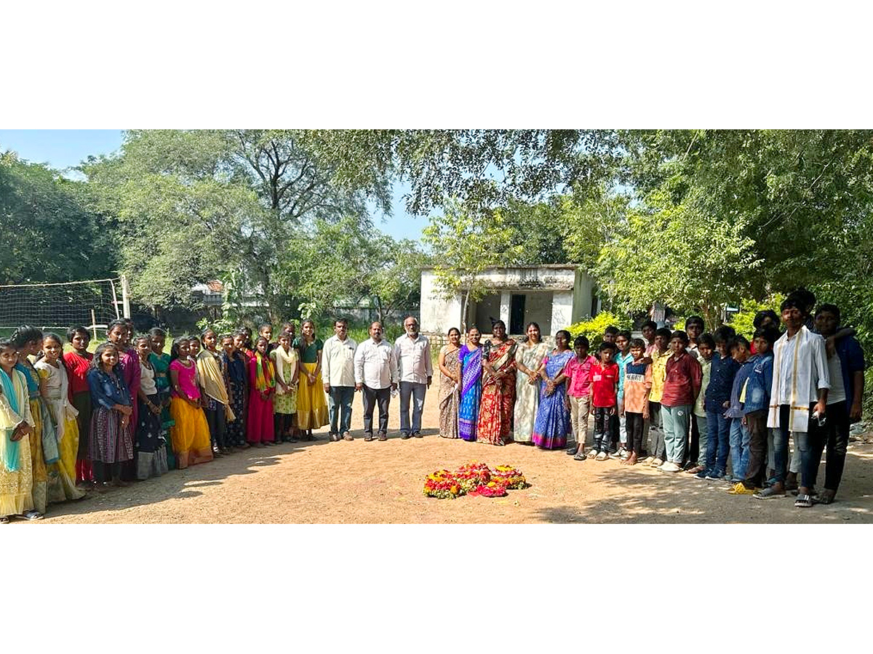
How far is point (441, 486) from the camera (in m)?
4.891
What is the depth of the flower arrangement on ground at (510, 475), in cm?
515.6
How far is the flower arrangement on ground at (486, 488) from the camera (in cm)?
492.2
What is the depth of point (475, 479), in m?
5.102
